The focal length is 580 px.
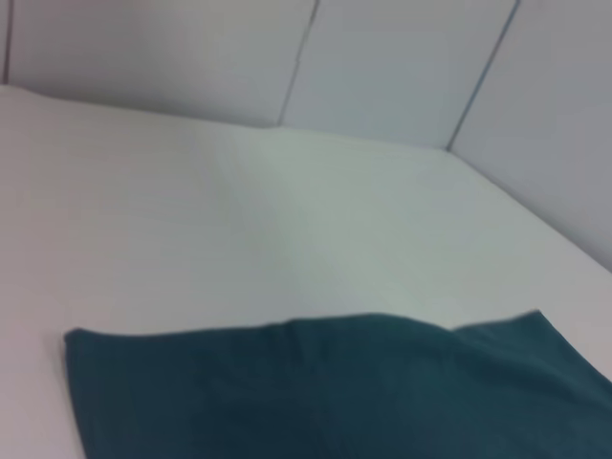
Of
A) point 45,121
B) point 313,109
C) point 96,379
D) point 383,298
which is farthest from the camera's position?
point 313,109

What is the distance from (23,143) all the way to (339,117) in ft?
1.735

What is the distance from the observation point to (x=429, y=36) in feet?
3.261

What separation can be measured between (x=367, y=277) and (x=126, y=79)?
440mm

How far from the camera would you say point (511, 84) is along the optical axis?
1.050 m

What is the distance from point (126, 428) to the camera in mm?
365

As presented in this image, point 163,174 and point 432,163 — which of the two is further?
point 432,163

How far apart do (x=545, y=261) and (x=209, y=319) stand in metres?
0.554

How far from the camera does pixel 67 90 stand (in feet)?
2.544

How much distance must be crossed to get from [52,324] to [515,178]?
858 mm

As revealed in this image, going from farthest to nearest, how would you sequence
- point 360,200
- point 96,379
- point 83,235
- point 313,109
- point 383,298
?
1. point 313,109
2. point 360,200
3. point 383,298
4. point 83,235
5. point 96,379

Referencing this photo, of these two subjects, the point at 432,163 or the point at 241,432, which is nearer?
the point at 241,432

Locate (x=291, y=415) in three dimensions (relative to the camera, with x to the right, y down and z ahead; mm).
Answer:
(-6, 131, 420)

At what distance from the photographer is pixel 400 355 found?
20.24 inches

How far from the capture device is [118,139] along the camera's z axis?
2.373 ft

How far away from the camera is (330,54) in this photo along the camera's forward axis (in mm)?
925

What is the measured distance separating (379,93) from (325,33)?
0.160m

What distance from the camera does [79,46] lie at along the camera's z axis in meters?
0.753

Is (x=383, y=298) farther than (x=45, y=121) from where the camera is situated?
No

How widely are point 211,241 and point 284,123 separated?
0.419 m

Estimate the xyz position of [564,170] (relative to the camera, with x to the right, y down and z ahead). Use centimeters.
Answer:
(43.8, -10.5, 97.3)

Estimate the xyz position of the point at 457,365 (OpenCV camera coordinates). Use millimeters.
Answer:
(143, 119, 529)

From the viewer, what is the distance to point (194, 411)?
394 millimetres
